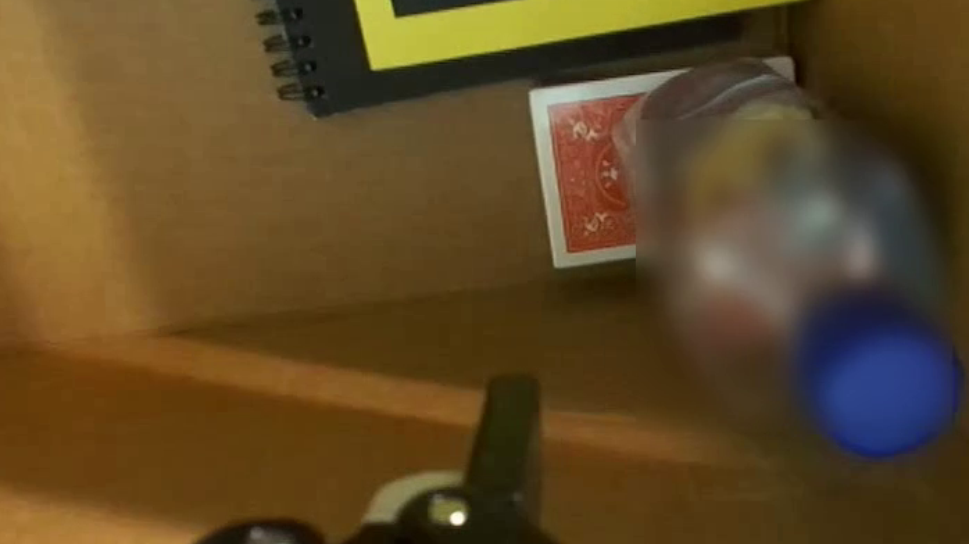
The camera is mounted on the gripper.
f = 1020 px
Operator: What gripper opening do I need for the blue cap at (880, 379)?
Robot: 0.032 m wide.
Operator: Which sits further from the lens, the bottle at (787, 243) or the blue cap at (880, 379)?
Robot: Probably the bottle.
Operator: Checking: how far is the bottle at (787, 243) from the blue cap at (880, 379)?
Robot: My estimate is 0.048 m.
